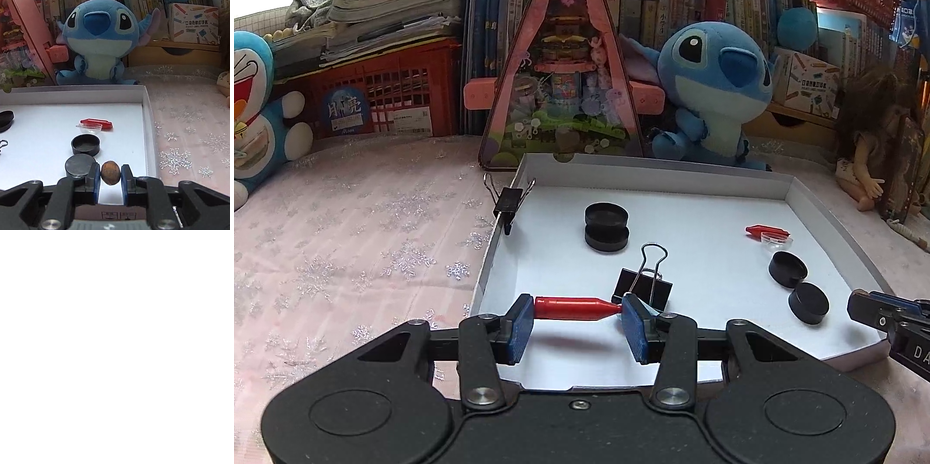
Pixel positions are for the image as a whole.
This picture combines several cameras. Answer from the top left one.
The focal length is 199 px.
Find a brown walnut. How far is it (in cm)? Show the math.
Pixel: (110, 172)
Opposite edges: (110, 160), (110, 185)
Size in pixels = 185 - 160 = 25 px
Actual size ≈ 1.8 cm
Distance = focal length · actual size / size in pixels = 199 · 1.8 / 25 = 14.3 cm
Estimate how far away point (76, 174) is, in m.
0.19
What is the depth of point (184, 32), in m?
0.41
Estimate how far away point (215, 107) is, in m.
0.32
